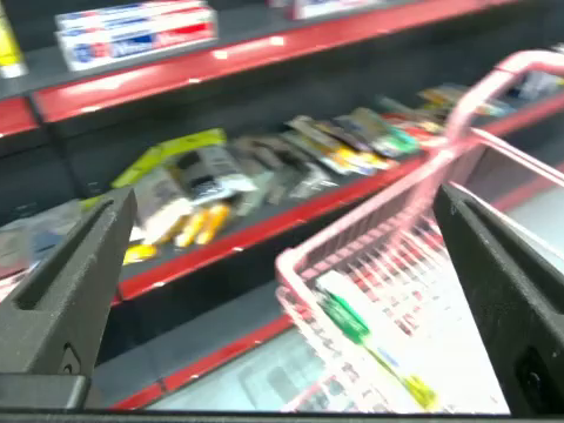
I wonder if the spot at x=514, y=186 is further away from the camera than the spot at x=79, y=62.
yes
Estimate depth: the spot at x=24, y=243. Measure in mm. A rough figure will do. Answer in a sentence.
The spot at x=24, y=243 sits 800 millimetres from the camera.
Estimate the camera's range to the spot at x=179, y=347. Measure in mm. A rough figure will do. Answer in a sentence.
Relative to the camera, the spot at x=179, y=347 sits at a depth of 1107 millimetres.
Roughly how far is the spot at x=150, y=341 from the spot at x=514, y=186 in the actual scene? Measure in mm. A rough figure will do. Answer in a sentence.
The actual distance between the spot at x=150, y=341 and the spot at x=514, y=186 is close to 1462 millimetres.
